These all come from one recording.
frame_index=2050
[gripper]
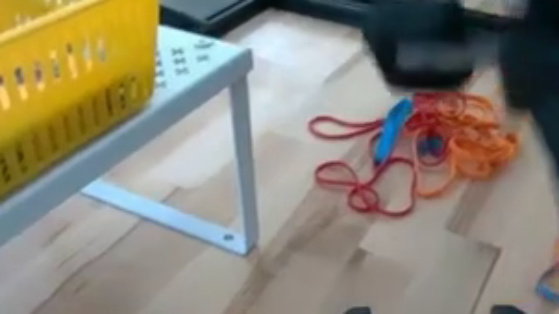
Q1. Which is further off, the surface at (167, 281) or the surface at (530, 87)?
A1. The surface at (167, 281).

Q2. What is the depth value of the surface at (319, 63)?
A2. 61.7 cm.

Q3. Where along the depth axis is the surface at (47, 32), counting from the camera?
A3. 21.4 cm.

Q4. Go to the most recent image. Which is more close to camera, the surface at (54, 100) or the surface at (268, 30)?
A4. The surface at (54, 100).

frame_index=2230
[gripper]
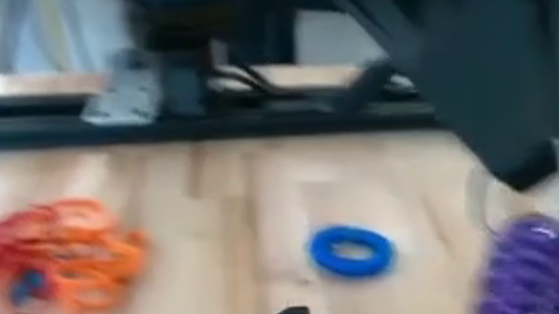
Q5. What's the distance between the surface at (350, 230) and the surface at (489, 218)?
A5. 11.0 cm.

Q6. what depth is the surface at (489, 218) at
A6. 43.2 cm.

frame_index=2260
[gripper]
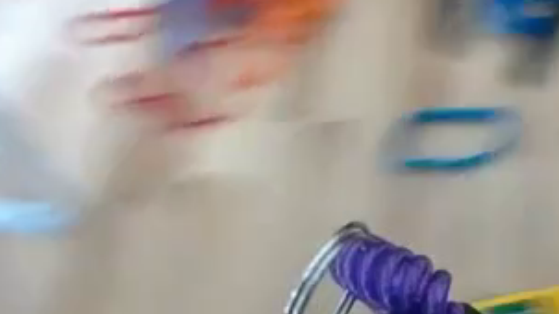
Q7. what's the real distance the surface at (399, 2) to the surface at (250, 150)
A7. 15.2 cm.

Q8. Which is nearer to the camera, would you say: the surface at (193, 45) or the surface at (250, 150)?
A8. The surface at (250, 150).

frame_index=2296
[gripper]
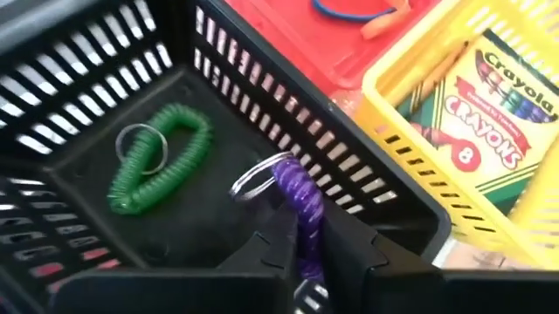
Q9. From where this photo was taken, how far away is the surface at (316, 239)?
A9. 9.9 cm.

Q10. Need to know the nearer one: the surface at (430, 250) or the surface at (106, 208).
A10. The surface at (430, 250).

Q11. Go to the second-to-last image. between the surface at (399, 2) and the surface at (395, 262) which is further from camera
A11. The surface at (399, 2).

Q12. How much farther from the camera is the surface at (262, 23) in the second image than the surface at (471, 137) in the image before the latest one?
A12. 59.3 cm.

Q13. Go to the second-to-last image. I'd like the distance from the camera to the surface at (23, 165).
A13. 39.0 cm.

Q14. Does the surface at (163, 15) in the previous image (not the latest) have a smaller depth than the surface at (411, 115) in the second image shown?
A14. Yes.

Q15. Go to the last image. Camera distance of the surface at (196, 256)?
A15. 24.8 cm.

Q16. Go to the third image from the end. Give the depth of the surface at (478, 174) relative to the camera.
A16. 48.9 cm.

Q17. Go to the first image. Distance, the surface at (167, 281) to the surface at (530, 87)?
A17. 24.8 cm.

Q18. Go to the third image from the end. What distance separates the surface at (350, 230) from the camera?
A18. 41.1 cm.

